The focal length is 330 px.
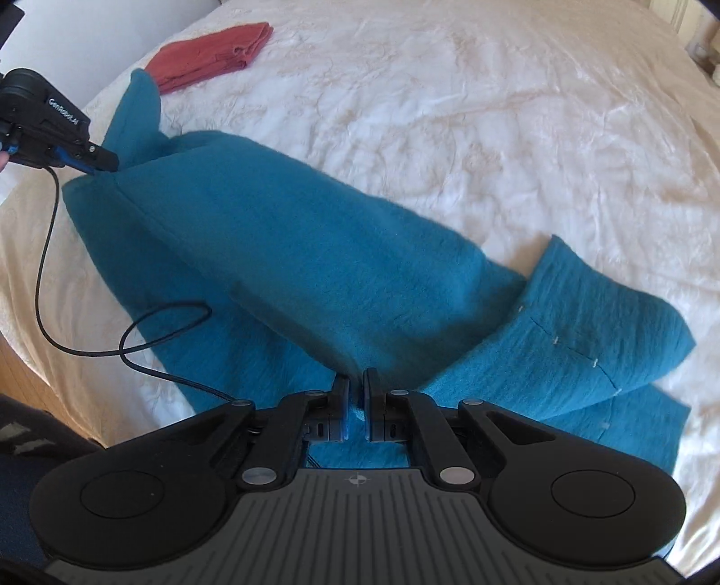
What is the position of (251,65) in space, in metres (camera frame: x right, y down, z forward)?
(-0.193, -0.433, 0.477)

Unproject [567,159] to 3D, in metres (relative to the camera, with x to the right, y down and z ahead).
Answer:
(0.273, -0.185, 0.343)

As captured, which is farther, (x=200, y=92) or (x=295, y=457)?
(x=200, y=92)

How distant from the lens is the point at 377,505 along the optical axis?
0.050 m

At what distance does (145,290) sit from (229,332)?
127 mm

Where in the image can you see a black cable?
(91, 353)

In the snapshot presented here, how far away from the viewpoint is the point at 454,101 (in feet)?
1.287

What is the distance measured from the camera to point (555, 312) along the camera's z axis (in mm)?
263

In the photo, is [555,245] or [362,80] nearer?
[555,245]

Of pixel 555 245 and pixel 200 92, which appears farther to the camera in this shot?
pixel 200 92

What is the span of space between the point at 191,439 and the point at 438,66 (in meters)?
0.571

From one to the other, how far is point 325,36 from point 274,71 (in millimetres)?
150

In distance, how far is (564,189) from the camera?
0.327m

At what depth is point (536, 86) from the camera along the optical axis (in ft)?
1.321

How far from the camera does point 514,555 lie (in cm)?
3.6

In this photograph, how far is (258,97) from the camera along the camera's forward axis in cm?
42.7

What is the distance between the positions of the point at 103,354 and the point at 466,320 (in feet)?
1.289

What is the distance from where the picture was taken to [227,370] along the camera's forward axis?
0.283m
